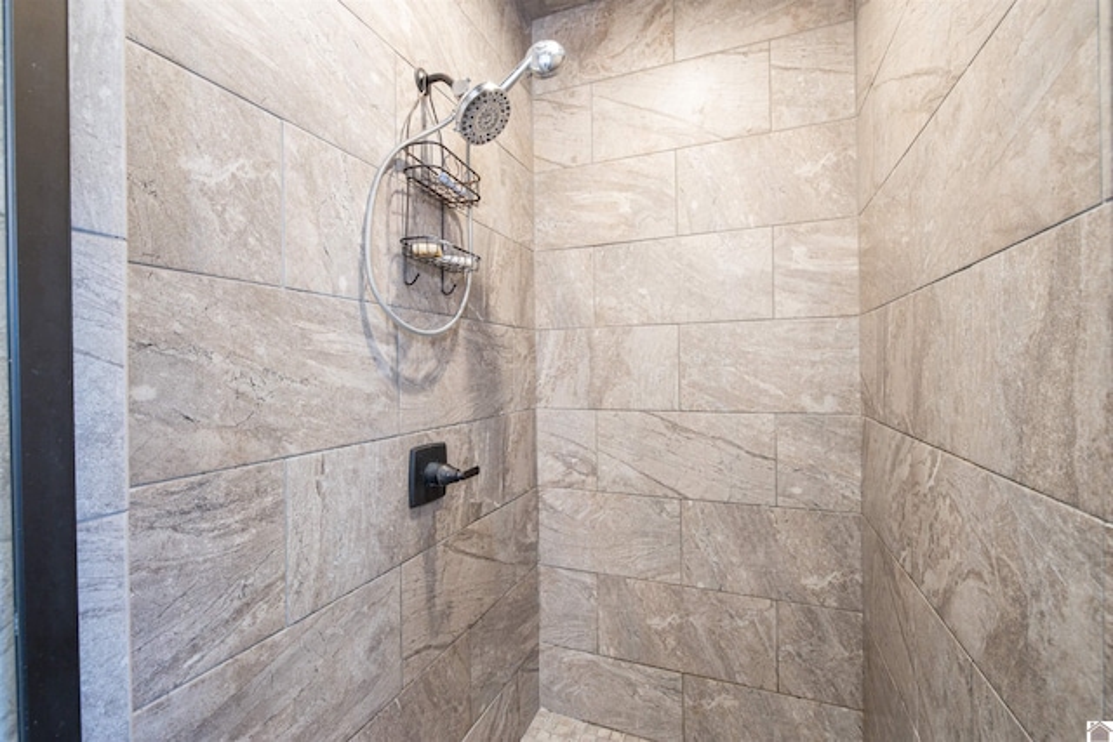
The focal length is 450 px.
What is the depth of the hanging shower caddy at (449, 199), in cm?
111.5
